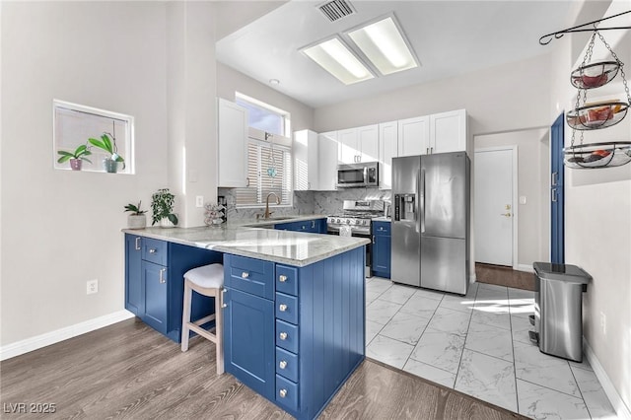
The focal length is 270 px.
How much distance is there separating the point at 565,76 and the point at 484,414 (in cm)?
318

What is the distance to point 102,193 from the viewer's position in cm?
254

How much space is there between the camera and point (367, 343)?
226 centimetres

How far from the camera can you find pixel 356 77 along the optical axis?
4.07 m

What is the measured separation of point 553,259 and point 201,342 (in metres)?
4.10

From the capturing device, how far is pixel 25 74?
210 cm

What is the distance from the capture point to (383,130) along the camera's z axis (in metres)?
4.26

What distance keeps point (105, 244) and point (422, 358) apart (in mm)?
2934

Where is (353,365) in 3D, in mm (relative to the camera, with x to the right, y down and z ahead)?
(260, 1062, 1867)

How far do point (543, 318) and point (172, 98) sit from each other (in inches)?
155

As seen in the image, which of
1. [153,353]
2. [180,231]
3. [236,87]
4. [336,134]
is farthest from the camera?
[336,134]

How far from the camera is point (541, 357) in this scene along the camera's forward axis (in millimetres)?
2037

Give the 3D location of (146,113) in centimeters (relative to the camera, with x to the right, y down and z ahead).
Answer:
(-176, -100, 285)

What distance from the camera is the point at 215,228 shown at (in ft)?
9.12

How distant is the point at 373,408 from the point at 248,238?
1321 millimetres

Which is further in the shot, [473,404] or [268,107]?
[268,107]

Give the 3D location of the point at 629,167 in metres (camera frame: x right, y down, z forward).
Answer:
(2.13, -0.29, 1.86)

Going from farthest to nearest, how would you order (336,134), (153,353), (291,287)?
(336,134)
(153,353)
(291,287)

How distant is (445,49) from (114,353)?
4.52m

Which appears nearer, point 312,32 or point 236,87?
point 312,32

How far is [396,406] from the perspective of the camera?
61.1 inches

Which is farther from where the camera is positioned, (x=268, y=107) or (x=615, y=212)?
(x=268, y=107)

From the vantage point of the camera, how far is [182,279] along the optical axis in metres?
2.25
